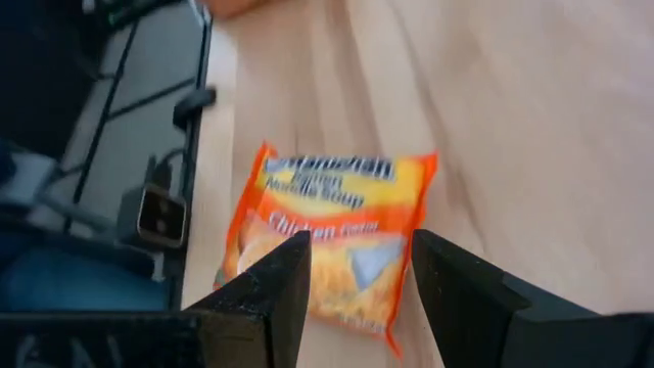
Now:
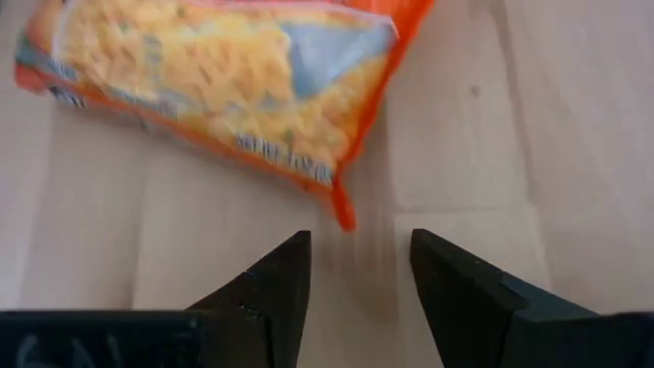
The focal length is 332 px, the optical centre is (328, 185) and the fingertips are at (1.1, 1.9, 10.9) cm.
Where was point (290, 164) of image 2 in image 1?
[362, 326]
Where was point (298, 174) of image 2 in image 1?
[368, 331]
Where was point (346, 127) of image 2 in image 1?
[388, 300]
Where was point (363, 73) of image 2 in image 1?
[391, 268]
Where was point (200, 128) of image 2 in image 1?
[316, 311]
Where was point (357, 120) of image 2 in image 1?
[393, 294]
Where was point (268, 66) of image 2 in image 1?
[342, 274]
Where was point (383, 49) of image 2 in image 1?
[400, 251]
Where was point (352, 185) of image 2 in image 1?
[399, 336]
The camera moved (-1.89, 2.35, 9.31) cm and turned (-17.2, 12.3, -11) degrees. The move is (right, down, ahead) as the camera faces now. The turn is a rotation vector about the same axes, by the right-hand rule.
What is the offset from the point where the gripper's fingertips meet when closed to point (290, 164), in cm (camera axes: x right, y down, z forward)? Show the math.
Match in image 1: (362, 326)
Lens distortion: small
Without the rotation = (362, 326) rotated by (17.2, -12.3, 11) degrees = (274, 217)
Parallax in y = 217 - 164 = 53 px
Pixels from centre = 217 - 185 = 32 px
Depth = (focal length × move down - pixels from centre × move ahead) / parallax = (332 × 2.35 - 32 × 9.31) / 53 = (780.2 - 297.92) / 53 = 482.28 / 53 = 9.1 cm
Right of the camera = (x - centre x) × depth / focal length = (290 - 328) × 9.1 / 332 = -1.0 cm
Down from the camera = (y - centre y) × depth / focal length = (164 - 185) × 9.1 / 332 = -0.6 cm
From the fingertips = (right, down, depth) - fingertips = (-1.0, -0.6, 9.1) - (1.1, 1.9, 10.9) = (-2.1, -2.5, -1.8) cm
Between the fingers? no
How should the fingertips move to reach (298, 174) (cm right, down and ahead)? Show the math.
Match in image 1: (368, 331)
Lens distortion: small
Without the rotation = (368, 331) rotated by (17.2, -12.3, 11) degrees = (279, 222)
Parallax in y = 222 - 174 = 48 px
Pixels from centre = 222 - 185 = 37 px
Depth = (focal length × move down - pixels from centre × move ahead) / parallax = (332 × 2.35 - 37 × 9.31) / 48 = (780.2 - 344.47) / 48 = 435.73 / 48 = 9.1 cm
Right of the camera = (x - centre x) × depth / focal length = (298 - 328) × 9.1 / 332 = -0.8 cm
Down from the camera = (y - centre y) × depth / focal length = (174 - 185) × 9.1 / 332 = -0.3 cm
From the fingertips = (right, down, depth) - fingertips = (-0.8, -0.3, 9.1) - (1.1, 1.9, 10.9) = (-1.9, -2.2, -1.8) cm
Between the fingers? no
